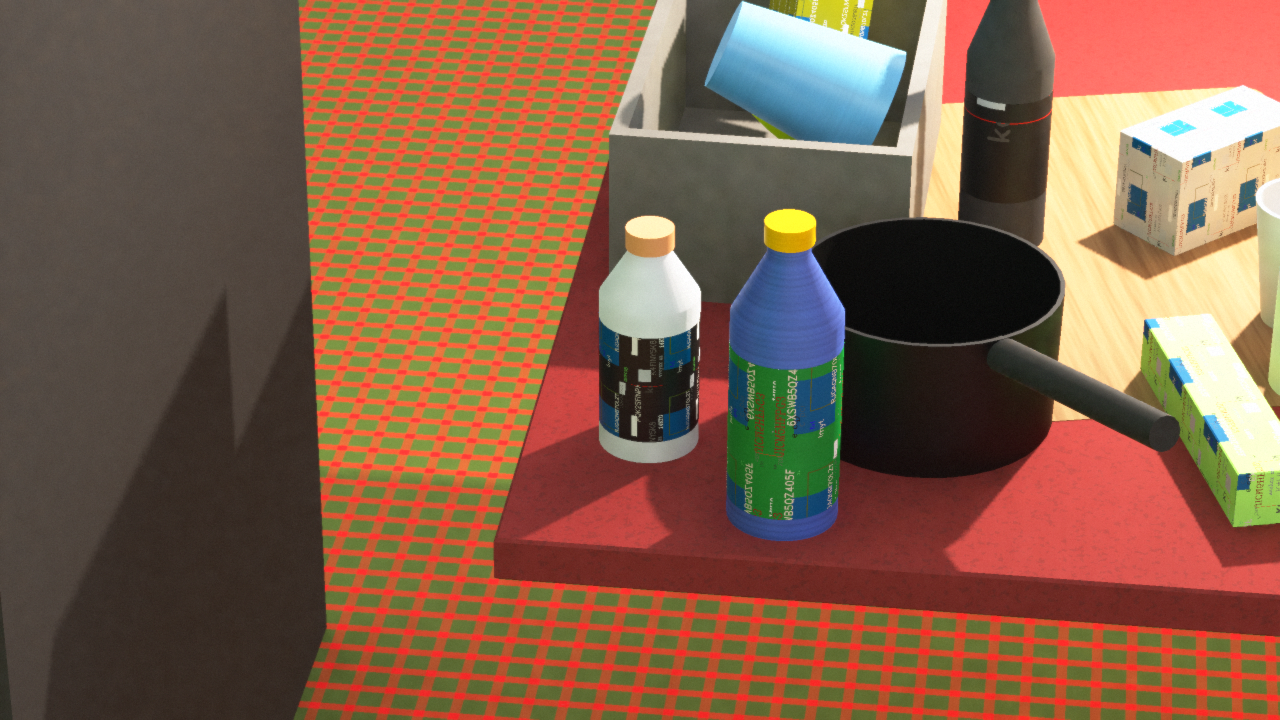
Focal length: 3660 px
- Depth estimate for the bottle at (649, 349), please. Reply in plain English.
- 2.24 m.
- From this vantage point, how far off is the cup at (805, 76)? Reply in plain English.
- Roughly 2.42 m from the viewpoint.
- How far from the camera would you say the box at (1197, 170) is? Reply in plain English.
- I'd estimate 2.50 m.
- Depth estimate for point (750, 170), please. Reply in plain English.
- Depth: 2.41 m.
